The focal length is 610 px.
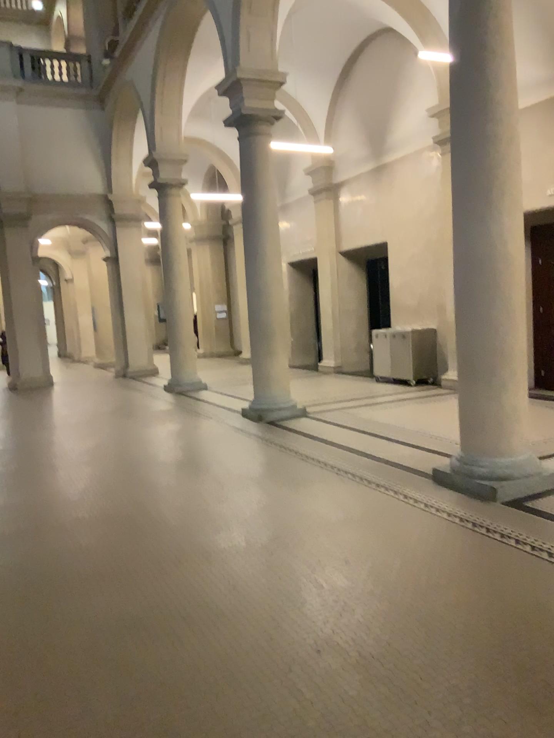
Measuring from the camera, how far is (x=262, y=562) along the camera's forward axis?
3.75m

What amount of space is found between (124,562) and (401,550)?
68.4 inches

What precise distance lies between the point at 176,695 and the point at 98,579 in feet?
4.27

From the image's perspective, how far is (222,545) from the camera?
13.3 ft

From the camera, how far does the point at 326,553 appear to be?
3828mm

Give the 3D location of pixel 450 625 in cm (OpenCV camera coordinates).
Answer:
(83, 126, 292)

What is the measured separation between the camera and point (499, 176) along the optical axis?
15.4ft

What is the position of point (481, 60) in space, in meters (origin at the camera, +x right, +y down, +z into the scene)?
(1.54, -2.25, 4.60)

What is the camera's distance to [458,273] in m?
4.83

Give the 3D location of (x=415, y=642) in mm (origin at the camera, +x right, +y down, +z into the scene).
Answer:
(635, 1283, 2789)

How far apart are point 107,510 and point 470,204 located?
369 cm

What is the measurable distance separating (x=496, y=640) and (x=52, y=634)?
2.14 meters

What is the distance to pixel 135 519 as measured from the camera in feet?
15.1

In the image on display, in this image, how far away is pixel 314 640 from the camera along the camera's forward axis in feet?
9.39

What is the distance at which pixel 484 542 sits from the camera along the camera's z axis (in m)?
3.87

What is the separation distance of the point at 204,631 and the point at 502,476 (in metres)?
2.76

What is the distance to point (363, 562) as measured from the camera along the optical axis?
12.1ft
